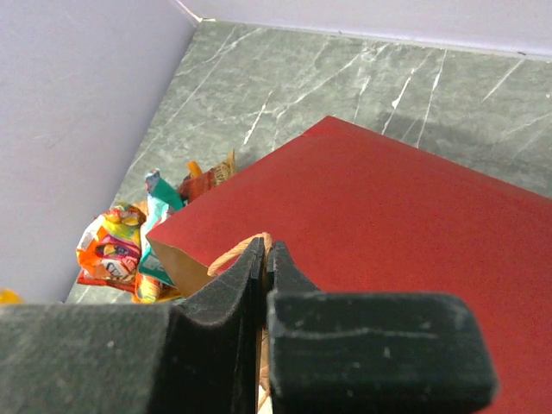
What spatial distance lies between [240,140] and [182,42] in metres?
0.34

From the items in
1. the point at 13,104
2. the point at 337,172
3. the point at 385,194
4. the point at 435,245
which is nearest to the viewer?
the point at 435,245

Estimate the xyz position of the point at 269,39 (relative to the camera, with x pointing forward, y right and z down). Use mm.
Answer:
(629, -24, -308)

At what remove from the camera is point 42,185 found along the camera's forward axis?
0.66 m

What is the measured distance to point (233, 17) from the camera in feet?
2.26

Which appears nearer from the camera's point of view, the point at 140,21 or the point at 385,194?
the point at 385,194

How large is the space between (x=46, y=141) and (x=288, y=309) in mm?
759

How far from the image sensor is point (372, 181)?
0.938 feet

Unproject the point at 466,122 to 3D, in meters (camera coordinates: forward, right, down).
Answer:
(0.426, 0.233, -0.104)

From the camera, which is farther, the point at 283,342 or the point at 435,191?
the point at 435,191

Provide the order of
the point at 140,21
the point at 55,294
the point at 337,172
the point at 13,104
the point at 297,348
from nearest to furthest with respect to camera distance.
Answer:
1. the point at 297,348
2. the point at 337,172
3. the point at 13,104
4. the point at 140,21
5. the point at 55,294

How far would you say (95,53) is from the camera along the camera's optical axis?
644 mm

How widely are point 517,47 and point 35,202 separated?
83.4 cm

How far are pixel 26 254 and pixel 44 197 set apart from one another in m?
0.12

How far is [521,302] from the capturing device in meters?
0.20

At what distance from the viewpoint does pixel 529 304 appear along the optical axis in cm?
20.3

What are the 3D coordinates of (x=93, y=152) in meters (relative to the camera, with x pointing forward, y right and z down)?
(0.708, -0.398, -0.110)

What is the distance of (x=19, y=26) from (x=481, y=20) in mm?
689

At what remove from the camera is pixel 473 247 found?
9.03 inches

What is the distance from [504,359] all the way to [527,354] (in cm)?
1.4

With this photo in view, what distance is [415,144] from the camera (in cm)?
45.1

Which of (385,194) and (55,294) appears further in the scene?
(55,294)

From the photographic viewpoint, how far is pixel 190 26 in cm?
76.5
